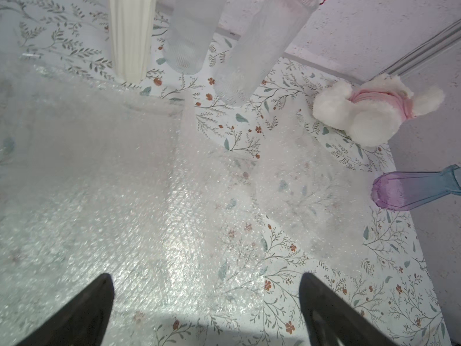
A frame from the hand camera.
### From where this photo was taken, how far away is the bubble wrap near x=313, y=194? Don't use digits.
forty-three centimetres

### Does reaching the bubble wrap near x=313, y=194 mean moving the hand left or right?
right

